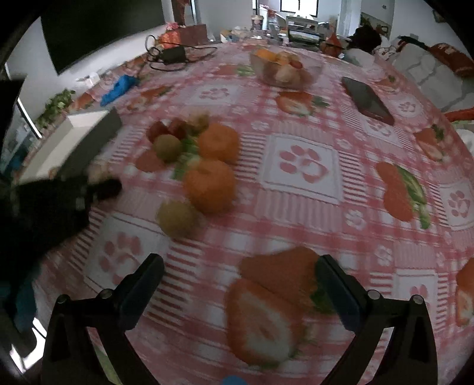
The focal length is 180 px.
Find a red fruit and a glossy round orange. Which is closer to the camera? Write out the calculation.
Red fruit: pixel (157, 128), depth ≈ 16.7 cm
Glossy round orange: pixel (209, 185), depth ≈ 11.6 cm
Compare the depths: 11.6 < 16.7
Answer: glossy round orange
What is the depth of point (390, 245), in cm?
11.2
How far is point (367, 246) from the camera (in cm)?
11.4
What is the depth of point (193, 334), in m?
0.09
